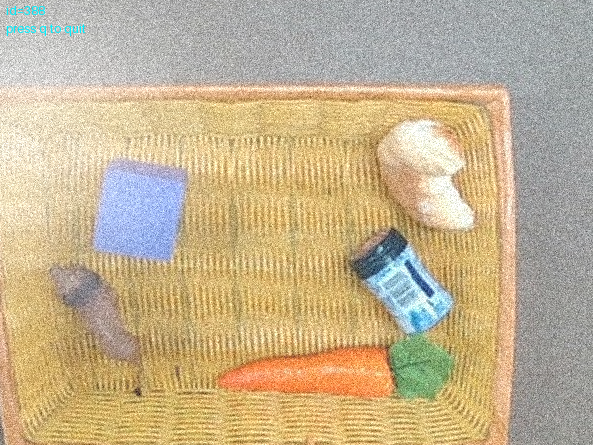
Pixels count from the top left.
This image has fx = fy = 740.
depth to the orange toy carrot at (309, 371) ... 0.595 metres
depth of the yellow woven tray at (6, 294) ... 0.541 metres
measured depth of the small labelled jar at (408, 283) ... 0.567 metres
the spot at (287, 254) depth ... 0.605 metres
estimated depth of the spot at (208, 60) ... 0.591 metres
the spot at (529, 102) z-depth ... 0.605 metres
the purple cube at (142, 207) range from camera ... 0.533 metres
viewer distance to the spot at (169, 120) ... 0.556 metres
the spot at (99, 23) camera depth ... 0.584 metres
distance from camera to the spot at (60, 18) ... 0.582 metres
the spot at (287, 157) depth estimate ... 0.595 metres
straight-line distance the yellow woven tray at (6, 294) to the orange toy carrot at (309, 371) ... 0.245 metres
